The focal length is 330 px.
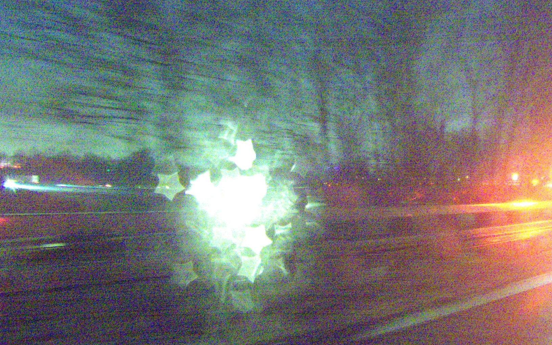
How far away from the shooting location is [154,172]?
10612 mm

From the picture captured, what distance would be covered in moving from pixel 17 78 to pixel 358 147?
434 inches

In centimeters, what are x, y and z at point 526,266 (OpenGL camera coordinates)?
(462, -166, -605)

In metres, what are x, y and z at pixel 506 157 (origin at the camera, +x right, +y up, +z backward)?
(17.64, 1.05, -25.53)

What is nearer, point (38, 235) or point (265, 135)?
point (38, 235)

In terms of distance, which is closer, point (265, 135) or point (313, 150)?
point (265, 135)

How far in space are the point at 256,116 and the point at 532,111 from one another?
15.6 m

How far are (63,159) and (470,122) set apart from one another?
48.4 feet

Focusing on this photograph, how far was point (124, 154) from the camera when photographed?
10.3m

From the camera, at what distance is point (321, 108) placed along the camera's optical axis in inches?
401

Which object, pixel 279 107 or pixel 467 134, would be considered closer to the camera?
pixel 279 107

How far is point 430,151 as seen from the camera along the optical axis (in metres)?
11.2

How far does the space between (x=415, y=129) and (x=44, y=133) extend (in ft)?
35.3

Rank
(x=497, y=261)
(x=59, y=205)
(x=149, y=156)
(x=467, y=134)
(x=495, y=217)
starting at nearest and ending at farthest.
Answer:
(x=59, y=205), (x=497, y=261), (x=495, y=217), (x=149, y=156), (x=467, y=134)

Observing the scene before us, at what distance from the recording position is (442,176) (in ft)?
89.7

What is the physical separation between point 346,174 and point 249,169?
627 centimetres

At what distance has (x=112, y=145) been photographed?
11724 millimetres

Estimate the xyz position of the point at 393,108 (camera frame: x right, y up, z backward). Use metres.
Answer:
(3.79, 1.98, -10.80)

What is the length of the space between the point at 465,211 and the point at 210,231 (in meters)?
5.29

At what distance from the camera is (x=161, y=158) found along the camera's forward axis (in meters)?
10.3

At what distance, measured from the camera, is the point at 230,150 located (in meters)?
16.9

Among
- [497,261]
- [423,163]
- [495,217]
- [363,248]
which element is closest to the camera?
[363,248]

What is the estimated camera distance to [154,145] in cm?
1020
